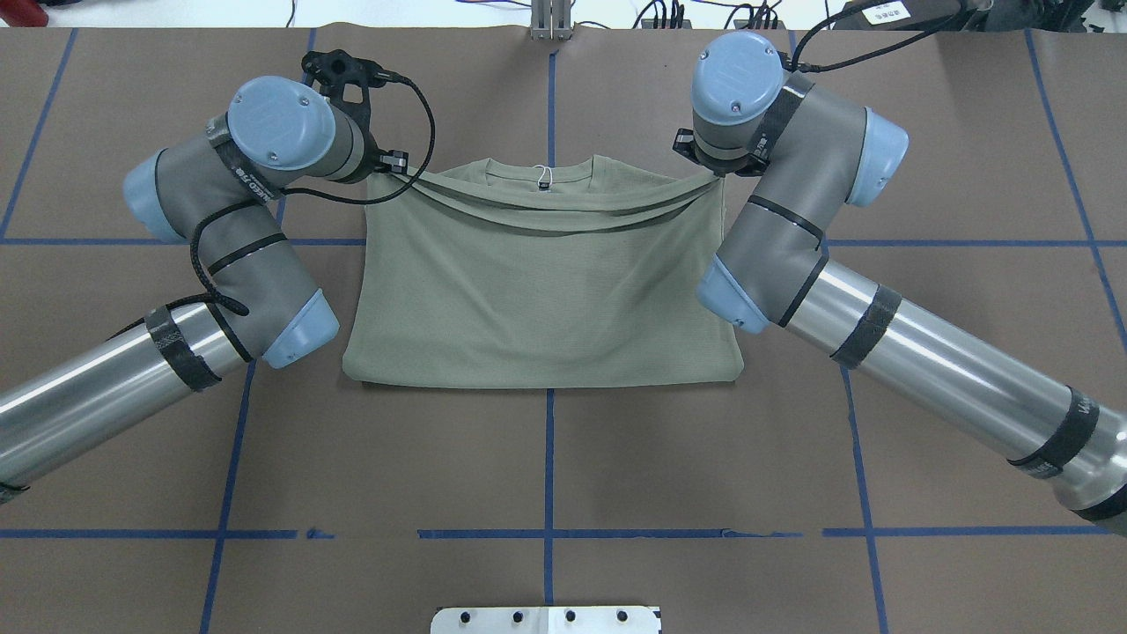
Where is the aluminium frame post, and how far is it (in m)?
(550, 19), 0.990 m
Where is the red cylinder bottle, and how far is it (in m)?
(17, 13), 1.118 m
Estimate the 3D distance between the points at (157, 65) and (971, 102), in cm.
131.8
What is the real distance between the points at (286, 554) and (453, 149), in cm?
60.7
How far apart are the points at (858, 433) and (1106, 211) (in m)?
0.551
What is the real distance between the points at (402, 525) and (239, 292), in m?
0.359
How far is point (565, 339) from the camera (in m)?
0.832
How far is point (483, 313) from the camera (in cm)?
84.1
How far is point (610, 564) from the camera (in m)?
0.746
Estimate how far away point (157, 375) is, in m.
0.519
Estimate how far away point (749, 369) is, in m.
0.826
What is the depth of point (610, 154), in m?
0.950
